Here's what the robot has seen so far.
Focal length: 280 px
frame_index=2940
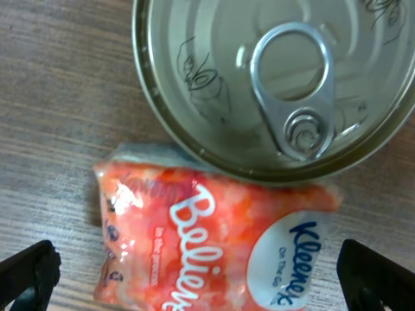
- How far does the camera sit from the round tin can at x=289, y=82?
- ~73 millimeters
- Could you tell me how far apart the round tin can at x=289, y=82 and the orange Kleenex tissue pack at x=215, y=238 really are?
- ~46 millimeters
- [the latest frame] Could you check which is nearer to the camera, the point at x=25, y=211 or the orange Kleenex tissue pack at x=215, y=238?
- the orange Kleenex tissue pack at x=215, y=238
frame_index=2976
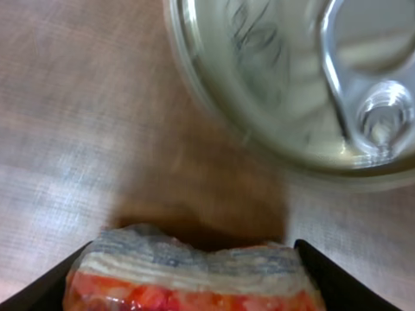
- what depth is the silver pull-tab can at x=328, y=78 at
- ~56 millimeters
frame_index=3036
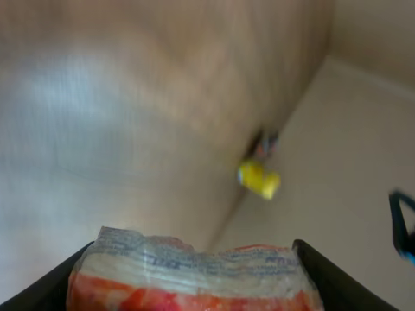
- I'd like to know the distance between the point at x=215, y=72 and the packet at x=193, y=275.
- ~289 millimeters
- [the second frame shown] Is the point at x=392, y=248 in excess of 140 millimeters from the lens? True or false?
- false
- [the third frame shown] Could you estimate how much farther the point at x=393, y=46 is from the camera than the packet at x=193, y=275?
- ~615 millimeters
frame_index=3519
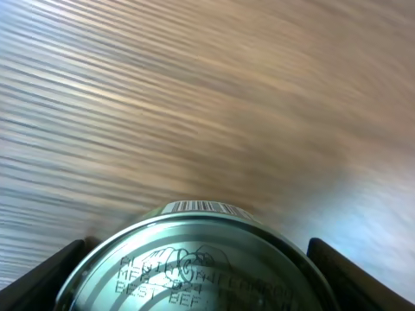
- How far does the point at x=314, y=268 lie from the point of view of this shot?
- ~76 millimeters
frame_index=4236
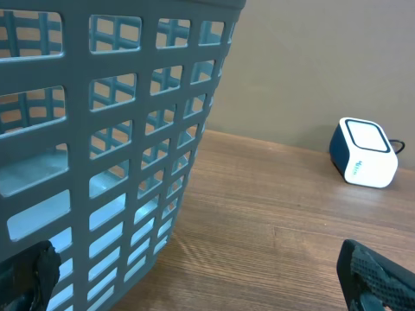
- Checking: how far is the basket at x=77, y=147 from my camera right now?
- ~114 millimeters
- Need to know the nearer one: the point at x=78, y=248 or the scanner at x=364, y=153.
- the point at x=78, y=248
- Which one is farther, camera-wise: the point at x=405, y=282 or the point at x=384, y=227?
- the point at x=384, y=227
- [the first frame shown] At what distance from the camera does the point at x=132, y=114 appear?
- ~103 millimeters
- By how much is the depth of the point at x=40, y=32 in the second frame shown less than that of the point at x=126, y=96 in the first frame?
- 21 millimeters
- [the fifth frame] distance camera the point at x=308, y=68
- ~569 millimeters
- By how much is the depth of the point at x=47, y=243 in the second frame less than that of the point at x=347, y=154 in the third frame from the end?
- 645 millimeters
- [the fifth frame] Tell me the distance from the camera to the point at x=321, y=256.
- ~350 millimeters
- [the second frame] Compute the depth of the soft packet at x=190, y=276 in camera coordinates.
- ~69 millimeters
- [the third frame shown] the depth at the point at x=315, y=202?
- ~709 millimeters
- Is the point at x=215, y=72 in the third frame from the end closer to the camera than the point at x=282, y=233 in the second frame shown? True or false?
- false
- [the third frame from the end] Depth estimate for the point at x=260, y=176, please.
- ~608 millimeters
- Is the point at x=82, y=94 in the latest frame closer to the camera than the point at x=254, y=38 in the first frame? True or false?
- false
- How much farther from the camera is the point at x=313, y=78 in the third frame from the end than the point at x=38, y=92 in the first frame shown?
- 729 millimeters
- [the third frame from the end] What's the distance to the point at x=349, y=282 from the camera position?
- ~66 millimeters
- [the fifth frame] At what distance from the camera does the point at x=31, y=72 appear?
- ~84 millimeters
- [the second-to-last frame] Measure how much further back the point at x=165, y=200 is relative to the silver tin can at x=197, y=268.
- ~33 millimeters
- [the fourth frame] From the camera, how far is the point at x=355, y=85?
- ~126 millimeters
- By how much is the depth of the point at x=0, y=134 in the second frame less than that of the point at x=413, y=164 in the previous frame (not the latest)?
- 47 millimeters
